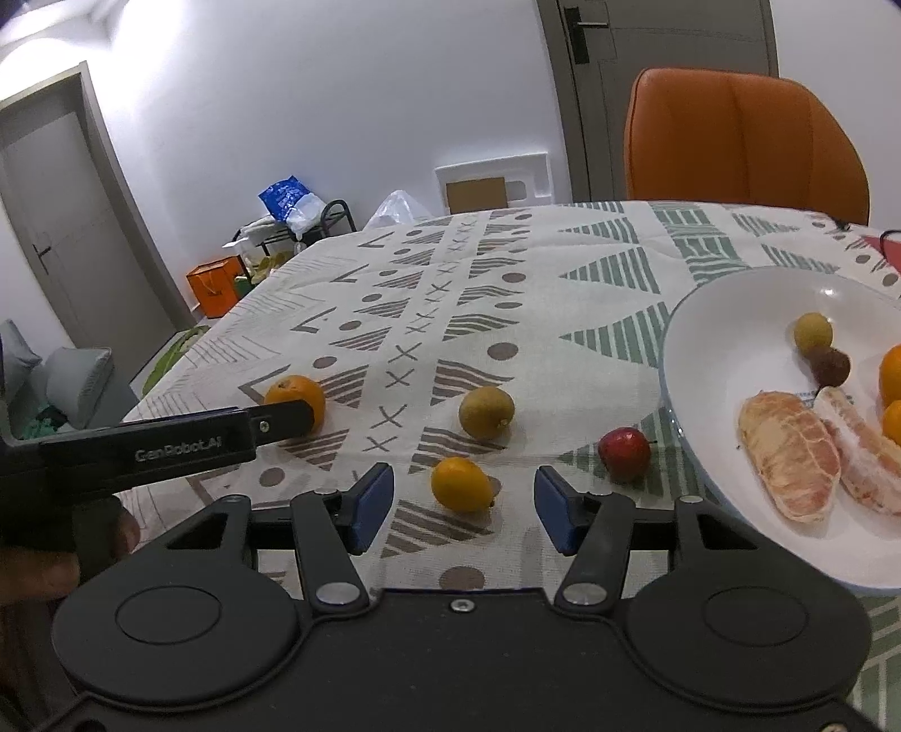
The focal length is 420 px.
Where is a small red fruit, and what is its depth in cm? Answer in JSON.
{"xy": [624, 448], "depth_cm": 16.5}
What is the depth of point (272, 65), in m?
1.351
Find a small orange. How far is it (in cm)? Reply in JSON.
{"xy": [292, 387], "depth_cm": 23.5}
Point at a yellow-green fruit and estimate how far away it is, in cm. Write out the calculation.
Location: (486, 410)
Opposite edges: (470, 434), (501, 389)
Size in pixels = √((501 − 470)² + (434 − 389)²) = 55 px
True size ≈ 2.7 cm
Depth = focal length × true size / size in pixels = 420 × 2.7 / 55 = 20.6 cm
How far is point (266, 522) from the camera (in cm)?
8.0
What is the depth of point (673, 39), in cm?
99.1
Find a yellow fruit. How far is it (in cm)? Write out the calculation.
Location: (461, 486)
Opposite edges: (431, 489), (488, 480)
Size in pixels = √((488 − 431)² + (489 − 480)²) = 58 px
True size ≈ 2.5 cm
Depth = focal length × true size / size in pixels = 420 × 2.5 / 58 = 18.1 cm
